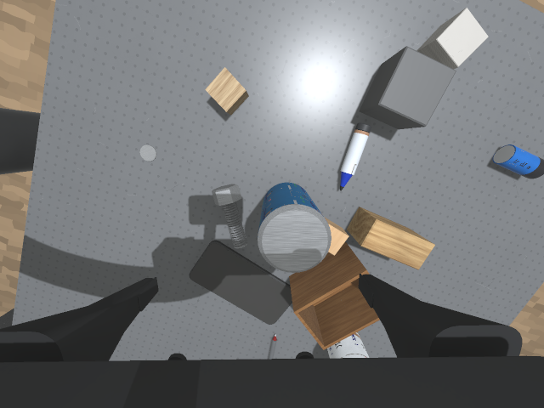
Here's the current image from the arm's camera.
(1) Say whether the block located at [337, 237] sits closer to the lens than the can located at [292, 229] does. True or false?
Solution: false
(2) Camera-to-bin located at [337, 307] range?
Solution: 0.331 m
(3) The can located at [292, 229] is how far from the bin located at [337, 307]?
Solution: 0.195 m
(4) Could you estimate how far the marker located at [354, 152] is from the camera?
Solution: 0.286 m
(5) So how far away from us is the phone located at [241, 282] in this picture?
Solution: 0.343 m
